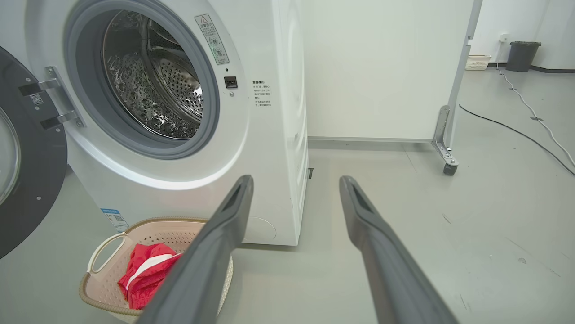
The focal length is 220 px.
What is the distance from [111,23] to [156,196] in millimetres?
386

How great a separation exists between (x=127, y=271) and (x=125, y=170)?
0.238m

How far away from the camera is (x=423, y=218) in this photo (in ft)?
2.230

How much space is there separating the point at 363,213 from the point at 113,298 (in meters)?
0.600

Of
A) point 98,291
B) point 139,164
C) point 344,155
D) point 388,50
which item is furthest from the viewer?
point 344,155

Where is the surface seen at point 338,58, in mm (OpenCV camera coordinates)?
(191, -436, 812)

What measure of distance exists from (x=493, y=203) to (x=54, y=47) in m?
1.210

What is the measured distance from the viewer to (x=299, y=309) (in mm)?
485

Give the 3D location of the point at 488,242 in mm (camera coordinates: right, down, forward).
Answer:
(556, 181, 582)

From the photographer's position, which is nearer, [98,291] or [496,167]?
[98,291]

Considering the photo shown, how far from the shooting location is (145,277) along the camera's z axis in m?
0.441

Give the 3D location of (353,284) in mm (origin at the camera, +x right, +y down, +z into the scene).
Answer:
(161, 257, 524)

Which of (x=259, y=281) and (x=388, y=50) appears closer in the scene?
(x=259, y=281)

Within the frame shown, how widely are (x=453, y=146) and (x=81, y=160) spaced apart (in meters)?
1.379

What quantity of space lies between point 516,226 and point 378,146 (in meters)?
0.592

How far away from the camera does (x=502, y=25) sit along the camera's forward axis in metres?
2.240

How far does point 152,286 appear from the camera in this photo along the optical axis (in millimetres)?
448

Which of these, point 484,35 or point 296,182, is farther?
point 484,35

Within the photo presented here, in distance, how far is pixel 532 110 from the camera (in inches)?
50.62

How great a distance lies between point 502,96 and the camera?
1.546 meters

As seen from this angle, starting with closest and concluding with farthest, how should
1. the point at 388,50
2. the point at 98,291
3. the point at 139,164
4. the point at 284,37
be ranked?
1. the point at 284,37
2. the point at 98,291
3. the point at 139,164
4. the point at 388,50

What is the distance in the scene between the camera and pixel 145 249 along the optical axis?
50.6cm

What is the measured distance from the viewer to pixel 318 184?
860mm
